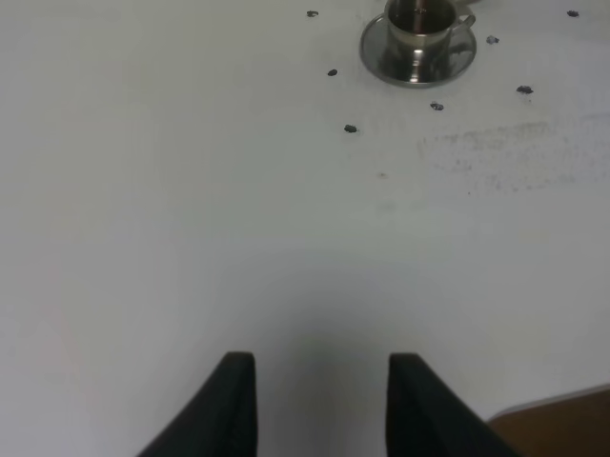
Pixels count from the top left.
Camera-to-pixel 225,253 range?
0.378m
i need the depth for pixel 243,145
0.430m
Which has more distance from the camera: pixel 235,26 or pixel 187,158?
pixel 235,26
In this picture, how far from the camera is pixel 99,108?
0.457m
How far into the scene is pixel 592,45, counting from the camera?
0.472m
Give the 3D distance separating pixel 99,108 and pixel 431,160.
0.259m
